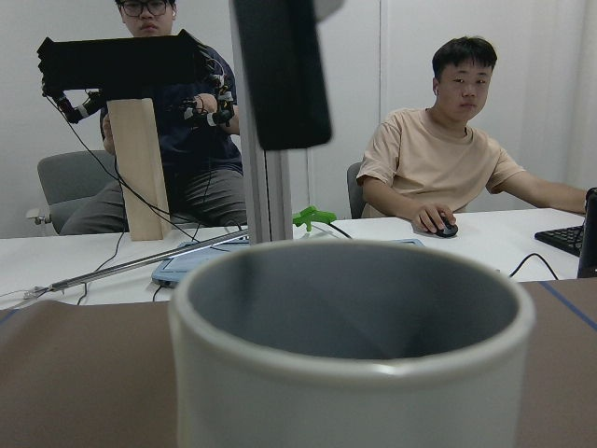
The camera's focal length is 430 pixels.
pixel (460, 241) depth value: 1115 millimetres
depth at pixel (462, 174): 1504 millimetres
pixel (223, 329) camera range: 131 millimetres
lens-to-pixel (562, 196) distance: 1329 millimetres
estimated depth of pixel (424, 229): 1183 millimetres
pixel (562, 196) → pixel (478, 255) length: 518 millimetres
